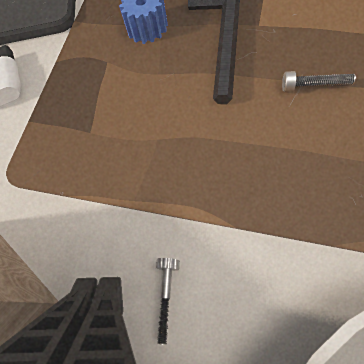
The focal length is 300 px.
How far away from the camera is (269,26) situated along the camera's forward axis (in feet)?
0.561

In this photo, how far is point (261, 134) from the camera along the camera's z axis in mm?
145

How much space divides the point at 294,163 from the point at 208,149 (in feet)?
0.127

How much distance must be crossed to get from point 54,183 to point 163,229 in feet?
0.198

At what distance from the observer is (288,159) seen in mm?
139

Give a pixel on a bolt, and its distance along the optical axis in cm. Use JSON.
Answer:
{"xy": [165, 294], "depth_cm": 11.6}

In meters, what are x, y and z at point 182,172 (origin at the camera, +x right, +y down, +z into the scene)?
(0.000, -0.004, 0.141)

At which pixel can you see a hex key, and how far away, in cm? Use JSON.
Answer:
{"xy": [226, 36], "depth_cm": 16.0}

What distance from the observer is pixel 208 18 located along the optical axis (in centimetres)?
17.9

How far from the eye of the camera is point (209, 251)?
0.419ft

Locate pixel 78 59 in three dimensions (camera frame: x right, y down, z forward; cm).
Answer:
(-6.3, -7.4, 17.7)

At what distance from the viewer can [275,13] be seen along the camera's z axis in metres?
0.174

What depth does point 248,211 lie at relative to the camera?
0.131 metres

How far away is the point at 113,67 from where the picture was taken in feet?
0.564

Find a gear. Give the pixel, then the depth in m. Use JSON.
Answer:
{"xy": [144, 14], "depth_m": 0.161}

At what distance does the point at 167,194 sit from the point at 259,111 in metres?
0.061
